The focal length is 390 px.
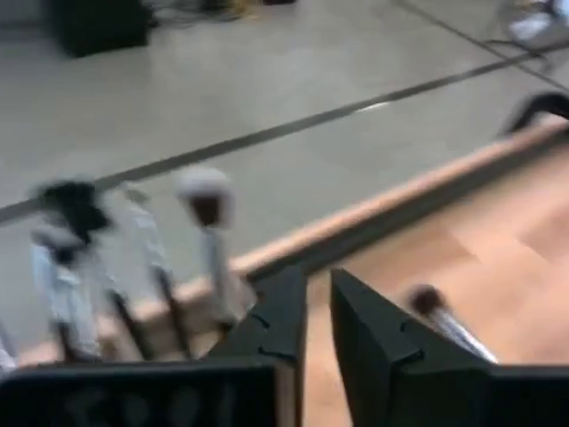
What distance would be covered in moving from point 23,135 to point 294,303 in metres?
1.888

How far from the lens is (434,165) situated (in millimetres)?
1705

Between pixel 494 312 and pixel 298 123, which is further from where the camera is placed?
pixel 298 123

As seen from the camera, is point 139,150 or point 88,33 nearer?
point 139,150

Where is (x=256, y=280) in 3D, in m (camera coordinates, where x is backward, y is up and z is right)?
(-0.262, -0.046, -0.019)

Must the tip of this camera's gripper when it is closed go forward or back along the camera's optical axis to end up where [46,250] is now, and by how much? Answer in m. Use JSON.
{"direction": "forward", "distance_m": 0.034}

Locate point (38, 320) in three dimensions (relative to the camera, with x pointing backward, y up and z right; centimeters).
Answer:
(-107.6, -30.3, -69.4)

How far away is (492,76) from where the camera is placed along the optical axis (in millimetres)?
2345

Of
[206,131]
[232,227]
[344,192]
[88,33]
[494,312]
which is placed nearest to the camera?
[494,312]

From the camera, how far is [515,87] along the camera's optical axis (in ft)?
7.498

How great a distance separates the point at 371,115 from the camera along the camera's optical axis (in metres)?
1.926

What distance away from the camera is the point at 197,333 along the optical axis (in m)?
0.228

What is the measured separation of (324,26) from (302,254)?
268.4 cm

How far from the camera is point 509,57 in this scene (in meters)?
2.548

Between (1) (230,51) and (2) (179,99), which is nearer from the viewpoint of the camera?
(2) (179,99)

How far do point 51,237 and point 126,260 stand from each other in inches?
46.48

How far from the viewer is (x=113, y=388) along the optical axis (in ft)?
0.117

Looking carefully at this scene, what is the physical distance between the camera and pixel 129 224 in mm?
1334

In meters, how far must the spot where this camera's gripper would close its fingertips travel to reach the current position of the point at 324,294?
0.166

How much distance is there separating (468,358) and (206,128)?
176.7 cm

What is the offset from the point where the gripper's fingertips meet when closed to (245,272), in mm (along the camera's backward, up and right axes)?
(-152, -20, -37)

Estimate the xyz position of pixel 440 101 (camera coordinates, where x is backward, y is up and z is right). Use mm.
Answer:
(-2089, 613, 853)

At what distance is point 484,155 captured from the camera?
15.16 inches

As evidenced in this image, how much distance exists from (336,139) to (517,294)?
1.535m

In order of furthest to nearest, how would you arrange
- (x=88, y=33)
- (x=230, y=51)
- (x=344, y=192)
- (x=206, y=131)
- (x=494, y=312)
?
(x=230, y=51), (x=88, y=33), (x=206, y=131), (x=344, y=192), (x=494, y=312)

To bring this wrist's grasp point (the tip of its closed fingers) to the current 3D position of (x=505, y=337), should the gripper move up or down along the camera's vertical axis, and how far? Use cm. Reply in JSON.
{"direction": "down", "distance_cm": 6.6}

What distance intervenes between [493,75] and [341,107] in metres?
1.130
